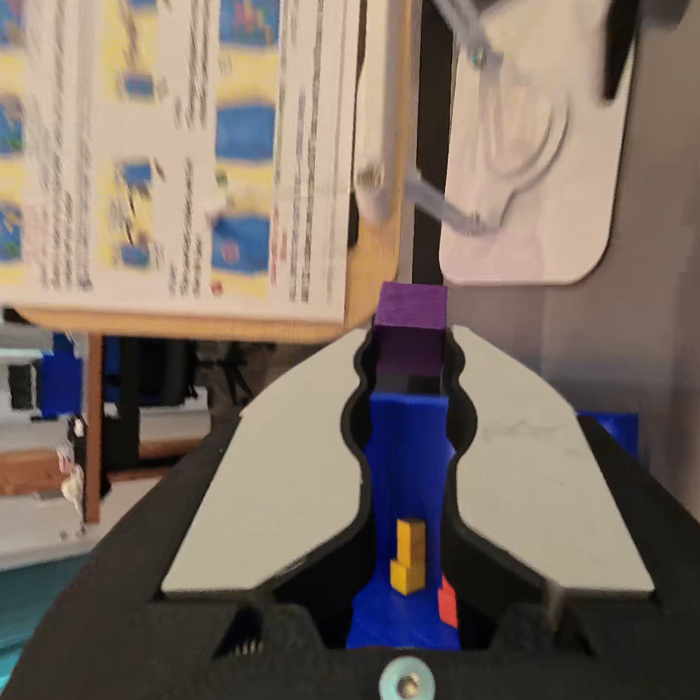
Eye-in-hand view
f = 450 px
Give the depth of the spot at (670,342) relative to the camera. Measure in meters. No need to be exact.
0.25 m

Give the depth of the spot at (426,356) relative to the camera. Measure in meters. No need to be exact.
0.13 m

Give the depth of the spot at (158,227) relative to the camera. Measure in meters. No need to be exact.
0.26 m

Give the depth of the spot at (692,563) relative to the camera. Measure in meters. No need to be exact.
0.06 m

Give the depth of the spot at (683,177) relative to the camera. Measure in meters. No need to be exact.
0.25 m

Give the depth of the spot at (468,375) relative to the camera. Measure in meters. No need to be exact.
0.10 m

